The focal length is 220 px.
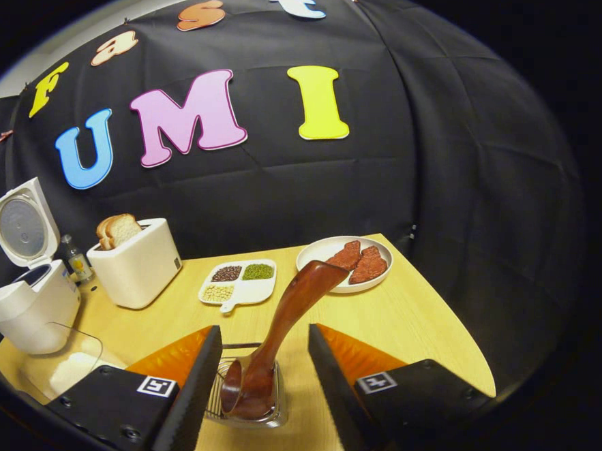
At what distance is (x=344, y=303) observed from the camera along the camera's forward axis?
0.342 meters

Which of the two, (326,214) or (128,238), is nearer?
(128,238)

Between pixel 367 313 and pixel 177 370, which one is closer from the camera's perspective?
pixel 177 370

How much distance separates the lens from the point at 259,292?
0.384m

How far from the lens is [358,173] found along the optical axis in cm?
65.9

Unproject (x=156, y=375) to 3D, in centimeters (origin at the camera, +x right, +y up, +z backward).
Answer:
(-6.0, -7.7, -5.8)

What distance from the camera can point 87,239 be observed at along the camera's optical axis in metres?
0.548

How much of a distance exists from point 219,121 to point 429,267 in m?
0.896

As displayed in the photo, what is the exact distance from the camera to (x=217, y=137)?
22.00 inches

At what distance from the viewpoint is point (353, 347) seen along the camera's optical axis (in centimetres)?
10.5

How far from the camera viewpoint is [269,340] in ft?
0.466

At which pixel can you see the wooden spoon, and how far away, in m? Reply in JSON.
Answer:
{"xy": [289, 315], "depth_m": 0.134}

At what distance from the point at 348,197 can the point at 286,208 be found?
201mm

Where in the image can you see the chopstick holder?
[277,414]

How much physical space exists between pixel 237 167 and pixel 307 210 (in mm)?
259

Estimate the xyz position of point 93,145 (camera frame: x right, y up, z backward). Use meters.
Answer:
(-0.707, 0.341, -0.452)

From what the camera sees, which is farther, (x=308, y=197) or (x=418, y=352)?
(x=308, y=197)

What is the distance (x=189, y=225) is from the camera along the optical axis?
0.644 metres

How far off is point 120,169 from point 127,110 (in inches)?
9.68
